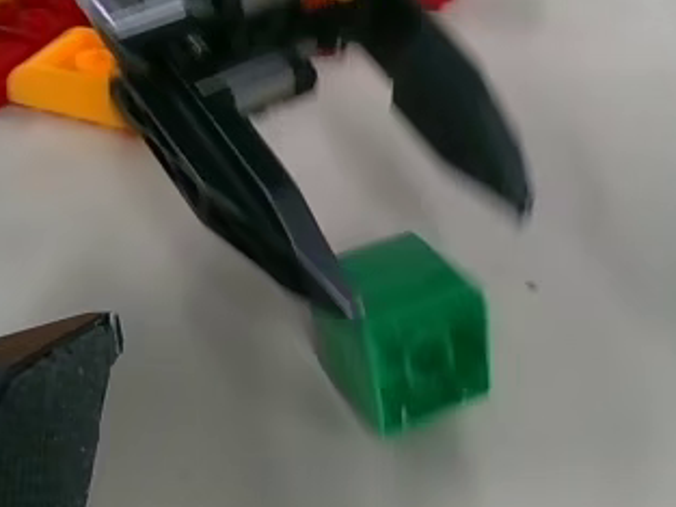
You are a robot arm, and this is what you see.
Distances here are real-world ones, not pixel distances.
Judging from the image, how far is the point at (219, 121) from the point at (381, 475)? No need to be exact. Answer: I get 9cm.
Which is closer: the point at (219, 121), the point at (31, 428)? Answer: Closer: the point at (31, 428)
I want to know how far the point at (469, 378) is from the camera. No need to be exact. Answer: 19cm from the camera.
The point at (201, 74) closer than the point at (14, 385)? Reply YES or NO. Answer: NO
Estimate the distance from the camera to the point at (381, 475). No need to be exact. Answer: Roughly 20cm.
